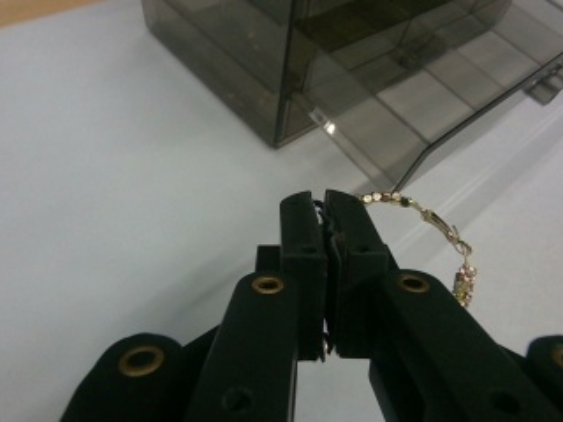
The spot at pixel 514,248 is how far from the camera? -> The camera is 0.190 m from the spot at pixel 514,248.
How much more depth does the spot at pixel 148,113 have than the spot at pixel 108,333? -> Something like 0.065 m.
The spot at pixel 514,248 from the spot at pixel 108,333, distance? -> Close to 0.191 m.
